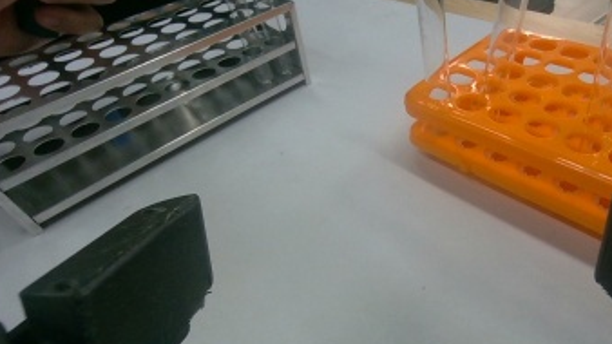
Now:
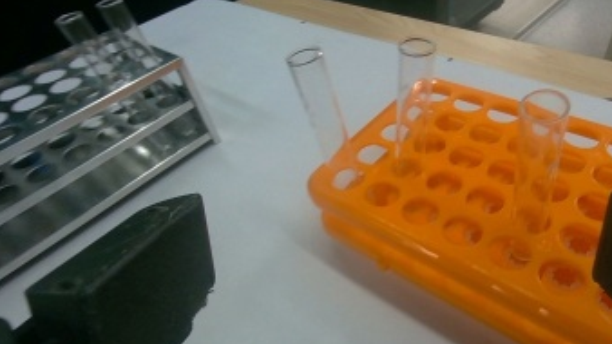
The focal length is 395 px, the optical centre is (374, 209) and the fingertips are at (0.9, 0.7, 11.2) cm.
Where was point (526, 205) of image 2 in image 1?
[597, 113]
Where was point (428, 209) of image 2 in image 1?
[510, 114]
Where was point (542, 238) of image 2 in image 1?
[611, 135]
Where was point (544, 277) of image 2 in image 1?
out of view
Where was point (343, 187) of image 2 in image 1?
[437, 98]
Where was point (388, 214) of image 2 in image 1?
[476, 116]
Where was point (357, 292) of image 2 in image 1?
[438, 192]
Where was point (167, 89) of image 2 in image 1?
[276, 33]
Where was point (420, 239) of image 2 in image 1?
[504, 132]
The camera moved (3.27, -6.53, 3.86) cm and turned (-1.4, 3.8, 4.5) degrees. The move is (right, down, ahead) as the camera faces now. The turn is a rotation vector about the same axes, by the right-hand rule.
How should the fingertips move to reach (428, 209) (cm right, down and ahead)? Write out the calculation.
Match in image 1: (510, 114)
Lens distortion: small
With the camera's turn undone = (510, 114) rotated by (1.4, -3.8, -4.5) degrees = (474, 96)
Parallax in y = 96 - 209 = -113 px
Pixels from centre = 96 - 209 = -113 px
Depth = (focal length * move down - pixels from centre * move ahead) / parallax = (395 * (-6.53) - (-113) * 3.86) / (-113) = (-2579.35 - (-436.18)) / (-113) = -2143.17 / (-113) = 19.0 cm
Right of the camera = (x - centre x) * depth / focal length = (428 - 374) * 19.0 / 395 = 2.6 cm
Down from the camera = (y - centre y) * depth / focal length = (209 - 209) * 19.0 / 395 = 0.0 cm
Offset = (right, down, depth) - fingertips = (2.6, 0.0, 19.0) - (0.9, 0.7, 11.2) = (1.7, -0.7, 7.8) cm
Is that point where the fingertips would close? no
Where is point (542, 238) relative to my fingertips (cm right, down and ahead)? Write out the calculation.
Match in image 1: (611, 135)
Lens distortion: small
With the camera's turn undone = (611, 135) rotated by (1.4, -3.8, -4.5) degrees = (571, 111)
Parallax in y = 111 - 238 = -127 px
Pixels from centre = 111 - 209 = -98 px
Depth = (focal length * move down - pixels from centre * move ahead) / parallax = (395 * (-6.53) - (-98) * 3.86) / (-127) = (-2579.35 - (-378.28)) / (-127) = -2201.07 / (-127) = 17.3 cm
Right of the camera = (x - centre x) * depth / focal length = (542 - 374) * 17.3 / 395 = 7.4 cm
Down from the camera = (y - centre y) * depth / focal length = (238 - 209) * 17.3 / 395 = 1.3 cm
Offset = (right, down, depth) - fingertips = (7.4, 1.3, 17.3) - (0.9, 0.7, 11.2) = (6.5, 0.6, 6.1) cm
Is that point where the fingertips would close? no
